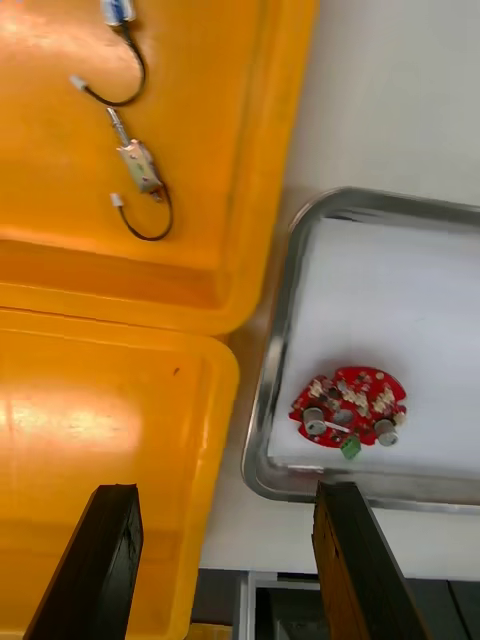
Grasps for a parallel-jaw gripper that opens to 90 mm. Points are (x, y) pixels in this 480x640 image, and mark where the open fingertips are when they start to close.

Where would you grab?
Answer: [[92, 191], [175, 164]]

